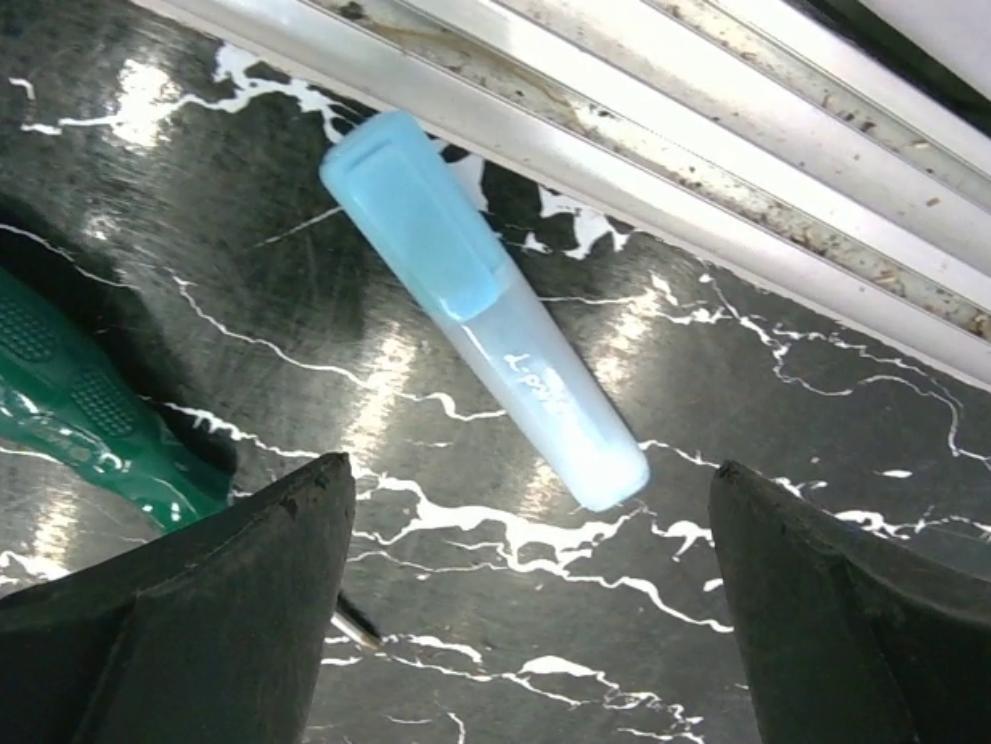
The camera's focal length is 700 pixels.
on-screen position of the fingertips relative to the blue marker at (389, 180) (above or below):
below
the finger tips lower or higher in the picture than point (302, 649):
higher
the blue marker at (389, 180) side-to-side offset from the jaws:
2.9 cm left
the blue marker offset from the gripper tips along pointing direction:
4.6 cm
